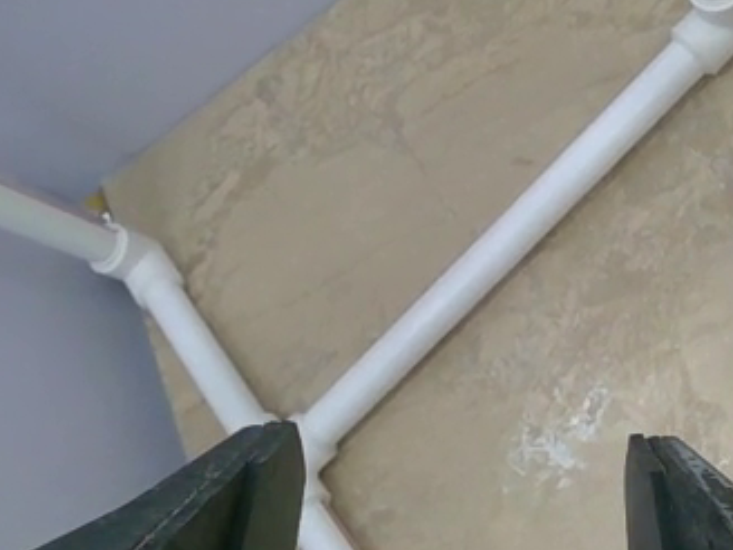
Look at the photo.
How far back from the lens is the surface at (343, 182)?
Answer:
Approx. 62.1 cm
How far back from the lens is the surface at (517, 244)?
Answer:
Approx. 52.1 cm
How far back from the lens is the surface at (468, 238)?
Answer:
Approx. 56.1 cm
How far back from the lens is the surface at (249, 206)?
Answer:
Approx. 65.8 cm
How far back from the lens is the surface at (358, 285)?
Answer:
Approx. 59.4 cm
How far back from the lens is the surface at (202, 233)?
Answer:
Approx. 67.4 cm
